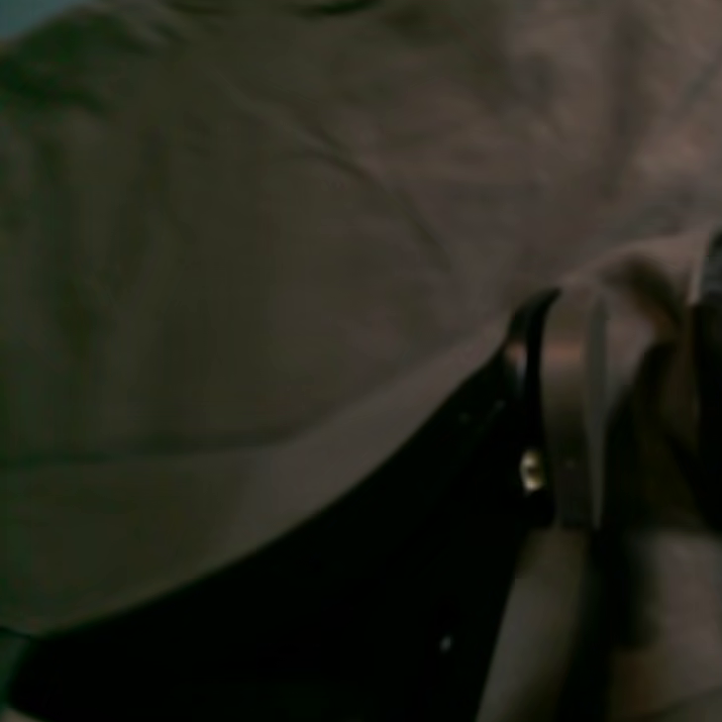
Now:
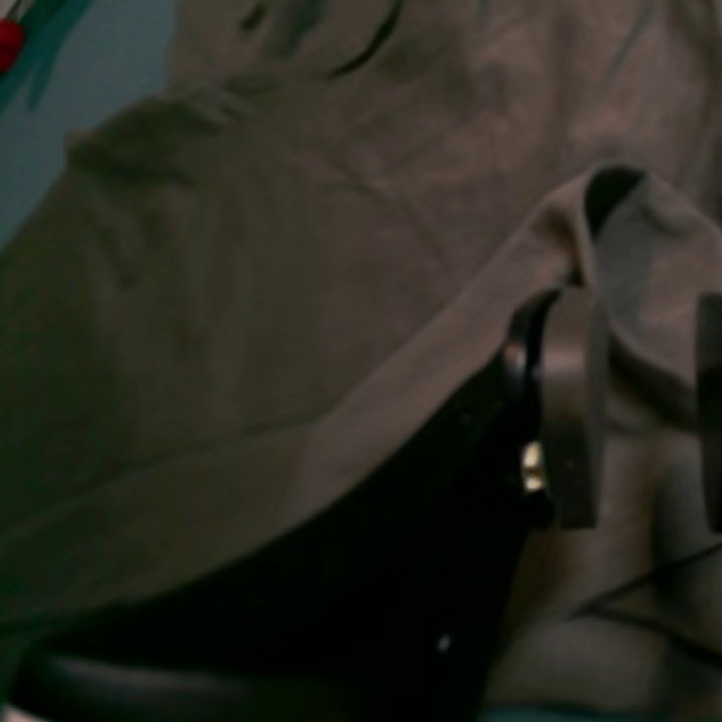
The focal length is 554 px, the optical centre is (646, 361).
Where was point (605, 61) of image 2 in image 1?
[683, 86]
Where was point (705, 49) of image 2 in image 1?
out of view
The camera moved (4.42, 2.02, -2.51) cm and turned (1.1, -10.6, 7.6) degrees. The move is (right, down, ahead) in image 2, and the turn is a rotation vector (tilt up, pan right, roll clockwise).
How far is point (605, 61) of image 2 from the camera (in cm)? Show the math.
In image 1: (683, 86)
Lens distortion: small
Corrected for the turn = (683, 86) rotated by (-1.1, 10.6, -7.6) degrees = (750, 83)
Parallax in x = 750 − 605 = 145 px
Pixels from centre = 750 − 646 = 104 px
Depth = (focal length × move right − pixels from centre × move ahead) / parallax = (554 × 4.42 − 104 × (-2.51)) / 145 = (2448.68 − (-261.04)) / 145 = 2709.72 / 145 = 18.7 cm
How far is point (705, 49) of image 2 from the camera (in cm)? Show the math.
In image 1: out of view, so can't triangulate
Estimated depth ≈ 17.3 cm
